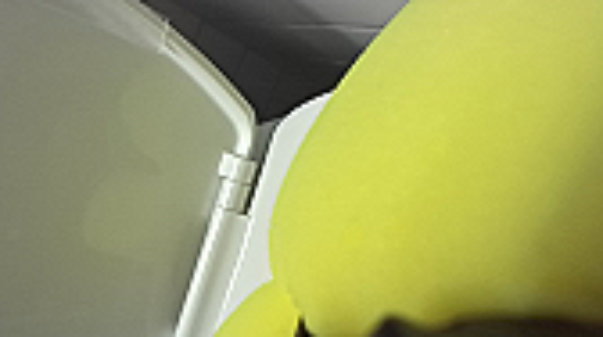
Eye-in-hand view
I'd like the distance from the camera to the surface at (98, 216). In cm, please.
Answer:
23.2 centimeters
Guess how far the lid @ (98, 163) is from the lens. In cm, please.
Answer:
22.7 centimeters
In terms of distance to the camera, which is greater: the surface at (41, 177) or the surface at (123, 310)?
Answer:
the surface at (123, 310)
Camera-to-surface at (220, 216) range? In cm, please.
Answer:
26.2 centimeters
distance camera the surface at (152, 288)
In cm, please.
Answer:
25.5 centimeters
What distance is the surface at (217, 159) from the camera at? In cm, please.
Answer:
26.5 centimeters
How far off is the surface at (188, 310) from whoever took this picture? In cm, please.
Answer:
26.3 centimeters
